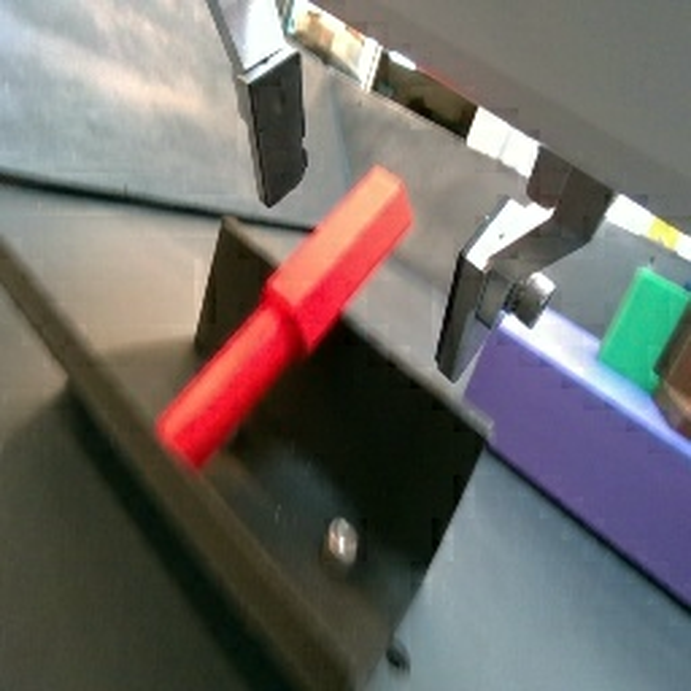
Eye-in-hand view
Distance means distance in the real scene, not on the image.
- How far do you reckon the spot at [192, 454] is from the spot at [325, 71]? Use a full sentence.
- In the real scene, the spot at [192, 454] and the spot at [325, 71] are separated by 23.4 inches, point to point.
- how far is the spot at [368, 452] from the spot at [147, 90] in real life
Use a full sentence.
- Measured point to point, the spot at [147, 90] and the spot at [368, 452] are 11.8 inches apart.
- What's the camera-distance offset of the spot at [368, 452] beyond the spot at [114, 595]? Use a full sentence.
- Behind the spot at [114, 595], at a greater camera distance, sits the spot at [368, 452], by 1.9 inches.
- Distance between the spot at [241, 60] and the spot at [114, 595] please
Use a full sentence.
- The distance from the spot at [241, 60] to the spot at [114, 595] is 4.8 inches.
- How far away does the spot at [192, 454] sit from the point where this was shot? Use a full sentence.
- From the lens, the spot at [192, 454] is about 4.4 inches away.
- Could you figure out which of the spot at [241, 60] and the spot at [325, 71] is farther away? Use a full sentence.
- In terms of distance to the camera, between the spot at [241, 60] and the spot at [325, 71] the larger belongs to the spot at [325, 71].
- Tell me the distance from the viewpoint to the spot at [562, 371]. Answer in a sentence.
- The distance between the camera and the spot at [562, 371] comes out to 8.8 inches.
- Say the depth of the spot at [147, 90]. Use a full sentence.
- In camera coordinates, the spot at [147, 90] has a depth of 12.9 inches.
